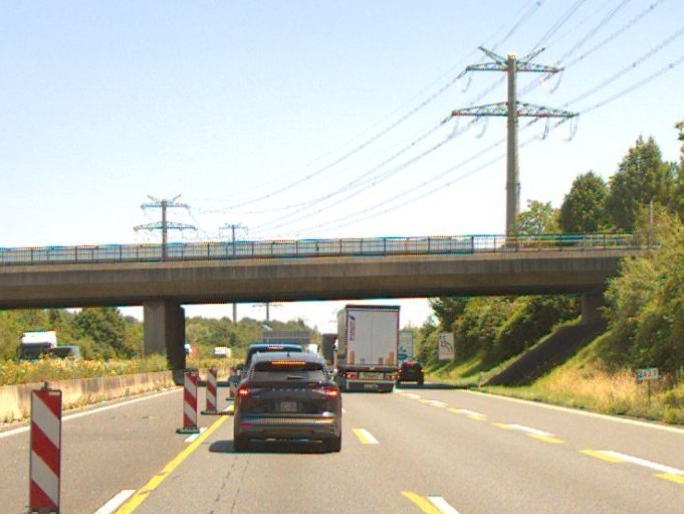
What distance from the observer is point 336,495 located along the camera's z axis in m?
18.1

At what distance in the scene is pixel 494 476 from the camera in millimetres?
21486

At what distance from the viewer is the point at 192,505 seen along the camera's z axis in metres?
16.9

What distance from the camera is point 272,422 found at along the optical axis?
26.1 m

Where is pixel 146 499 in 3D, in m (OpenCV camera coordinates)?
(-2.13, 2.50, 17.47)

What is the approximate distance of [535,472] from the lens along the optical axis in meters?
22.4

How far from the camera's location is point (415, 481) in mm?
20779

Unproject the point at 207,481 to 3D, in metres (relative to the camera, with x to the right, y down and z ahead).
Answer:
(-1.67, 2.65, 20.01)

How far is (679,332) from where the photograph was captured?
54.0m

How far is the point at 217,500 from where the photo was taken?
17.7 meters

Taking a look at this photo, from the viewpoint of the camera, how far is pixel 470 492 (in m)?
18.9
